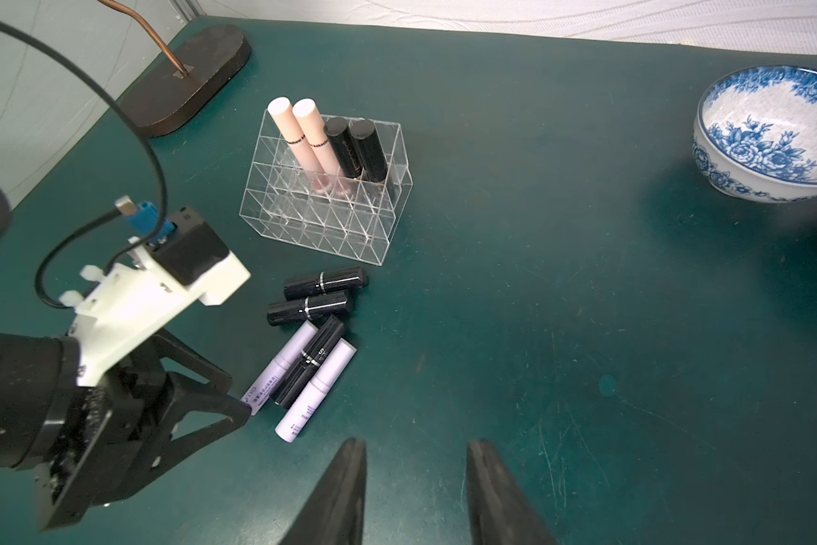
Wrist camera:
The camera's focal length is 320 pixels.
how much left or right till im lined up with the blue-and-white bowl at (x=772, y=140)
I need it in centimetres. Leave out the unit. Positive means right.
31.5

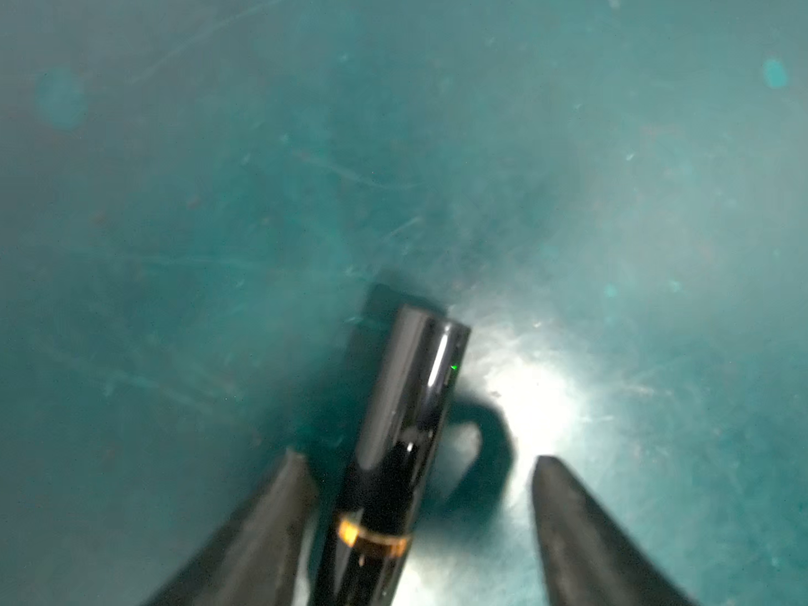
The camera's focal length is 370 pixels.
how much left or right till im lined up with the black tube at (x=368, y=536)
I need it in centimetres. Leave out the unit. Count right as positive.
-1.2

